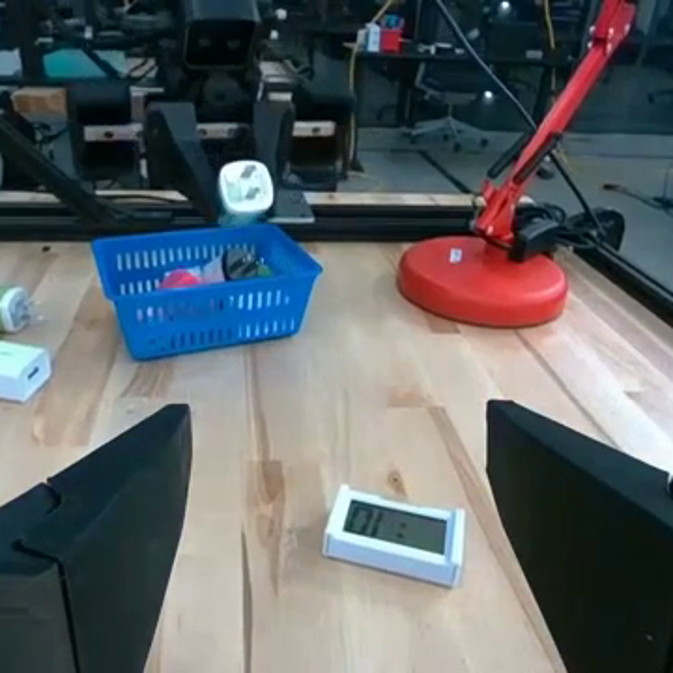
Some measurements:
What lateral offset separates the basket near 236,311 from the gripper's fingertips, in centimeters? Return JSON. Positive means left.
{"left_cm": 5.1}

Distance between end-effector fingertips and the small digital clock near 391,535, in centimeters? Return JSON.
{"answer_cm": 19.1}

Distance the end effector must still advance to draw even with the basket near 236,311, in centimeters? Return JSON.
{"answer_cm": 31.1}

